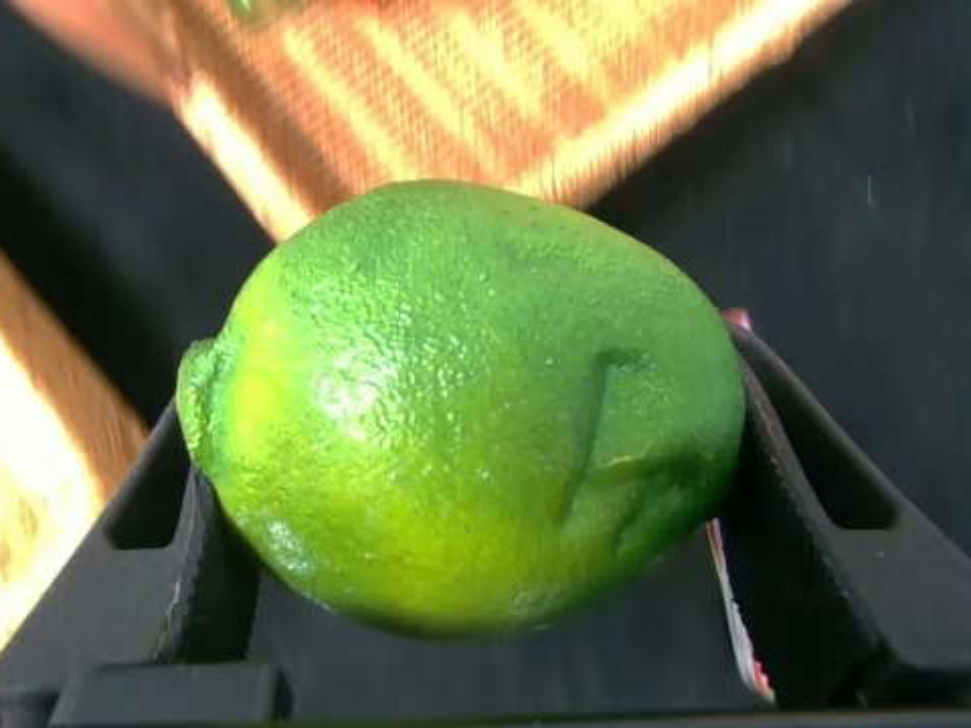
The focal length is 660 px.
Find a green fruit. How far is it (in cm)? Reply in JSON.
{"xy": [464, 405], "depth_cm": 6.8}
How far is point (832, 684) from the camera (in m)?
0.070
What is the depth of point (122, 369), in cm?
23.5
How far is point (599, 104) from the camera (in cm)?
26.2
